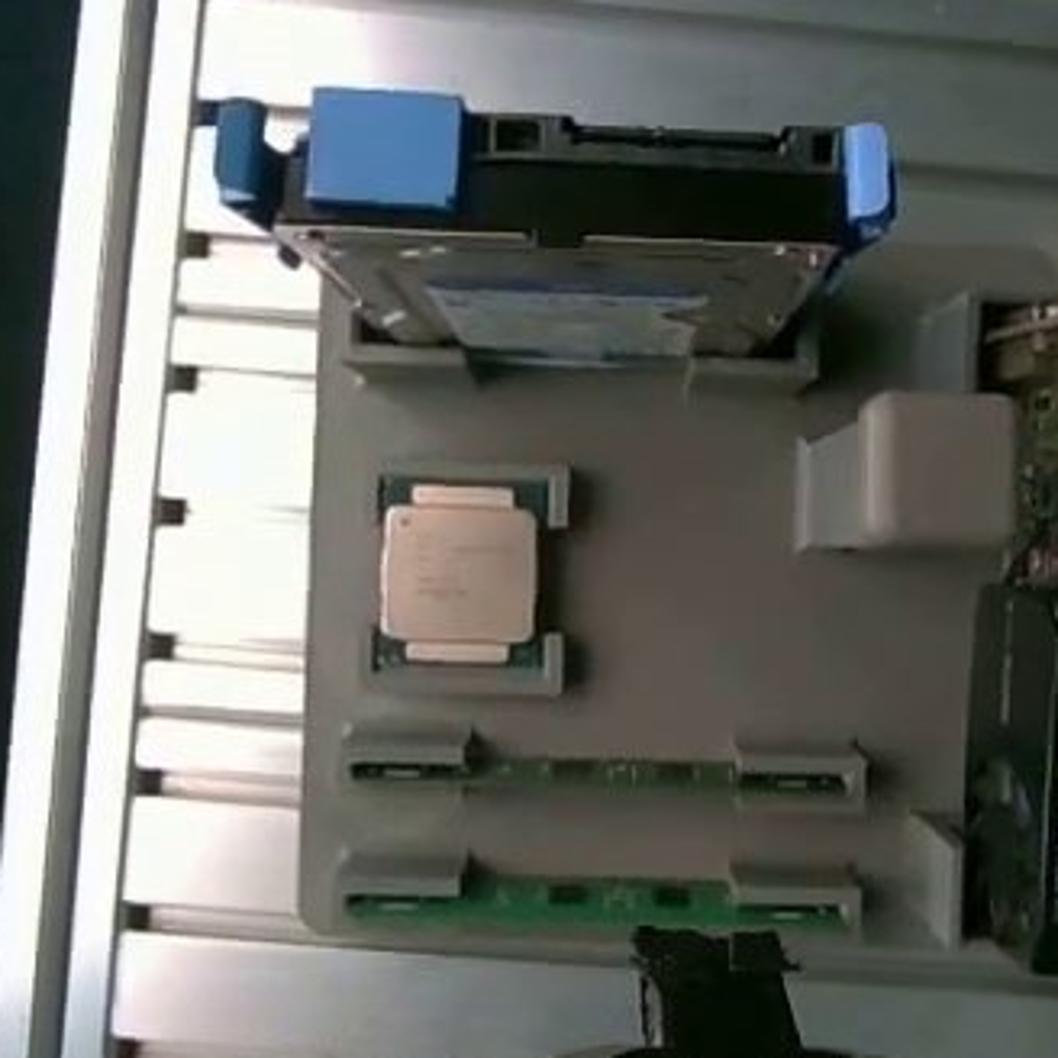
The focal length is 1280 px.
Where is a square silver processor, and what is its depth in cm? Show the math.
Pixel: (453, 559)
Edges: (380, 578), (535, 585)
Size in pixels = sqrt((535 - 380)^2 + (585 - 578)^2) = 155 px
True size ≈ 4.3 cm
Distance from the camera = focal length * true size / size in pixels = 1280 * 4.3 / 155 = 35.5 cm
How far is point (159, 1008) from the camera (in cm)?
37.3
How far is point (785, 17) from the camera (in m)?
0.387
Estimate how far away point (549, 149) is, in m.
0.223
